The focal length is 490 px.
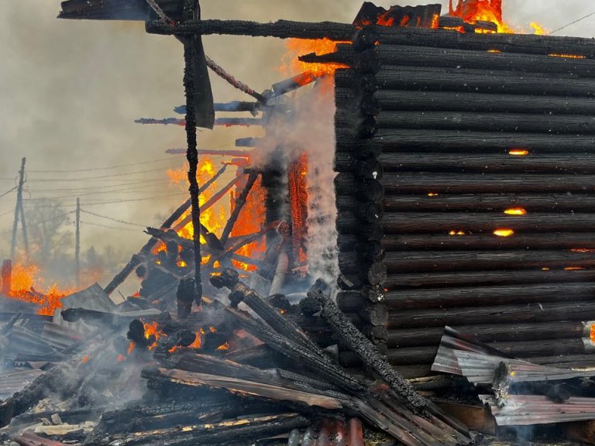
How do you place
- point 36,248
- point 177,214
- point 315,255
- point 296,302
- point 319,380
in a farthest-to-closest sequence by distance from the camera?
point 36,248
point 177,214
point 315,255
point 296,302
point 319,380

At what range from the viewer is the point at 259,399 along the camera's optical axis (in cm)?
594

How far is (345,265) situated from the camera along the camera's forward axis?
24.2ft

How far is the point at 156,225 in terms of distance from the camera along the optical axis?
52.9 m

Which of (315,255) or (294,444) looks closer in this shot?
(294,444)

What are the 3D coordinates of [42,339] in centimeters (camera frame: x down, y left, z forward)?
(240, 523, 985)

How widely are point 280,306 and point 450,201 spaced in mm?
3141

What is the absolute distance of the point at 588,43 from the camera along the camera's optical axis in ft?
26.4

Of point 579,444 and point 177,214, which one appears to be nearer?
point 579,444

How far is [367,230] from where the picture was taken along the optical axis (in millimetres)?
7309

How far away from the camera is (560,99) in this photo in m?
7.89

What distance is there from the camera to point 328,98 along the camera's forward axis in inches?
429

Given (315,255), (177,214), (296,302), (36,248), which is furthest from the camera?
(36,248)

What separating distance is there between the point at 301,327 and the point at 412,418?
6.72ft

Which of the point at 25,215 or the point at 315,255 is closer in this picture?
the point at 315,255

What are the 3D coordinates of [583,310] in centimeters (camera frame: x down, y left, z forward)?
(133, -437, 763)

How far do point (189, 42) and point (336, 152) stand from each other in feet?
8.90

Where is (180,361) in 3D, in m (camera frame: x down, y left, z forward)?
(1.91, 1.61, 6.66)

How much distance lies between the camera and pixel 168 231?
13788 millimetres

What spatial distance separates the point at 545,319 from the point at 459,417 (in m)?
2.27

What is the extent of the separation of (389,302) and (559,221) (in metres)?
2.99

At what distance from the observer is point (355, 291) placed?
738 centimetres

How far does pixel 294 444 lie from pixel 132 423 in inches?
79.4
